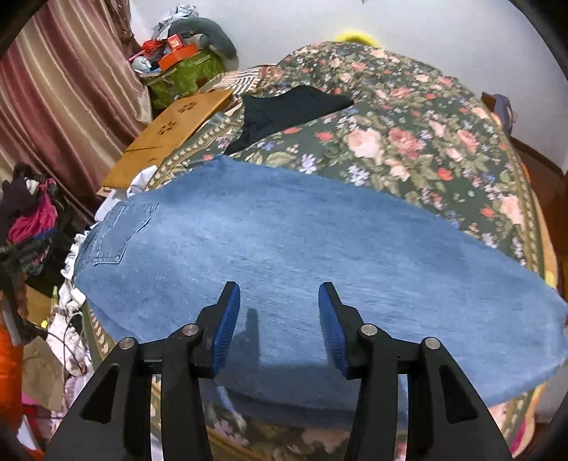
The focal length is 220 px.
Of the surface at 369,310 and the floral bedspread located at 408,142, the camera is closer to the surface at 369,310.
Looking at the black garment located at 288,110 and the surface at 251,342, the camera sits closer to the surface at 251,342.
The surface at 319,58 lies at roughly 0.489 meters from the camera.
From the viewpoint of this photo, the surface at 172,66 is 0.980 meters away.
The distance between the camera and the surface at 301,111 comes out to 0.409 meters.
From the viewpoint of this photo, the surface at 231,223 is 0.189 meters away.
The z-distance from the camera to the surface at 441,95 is 0.327 meters.
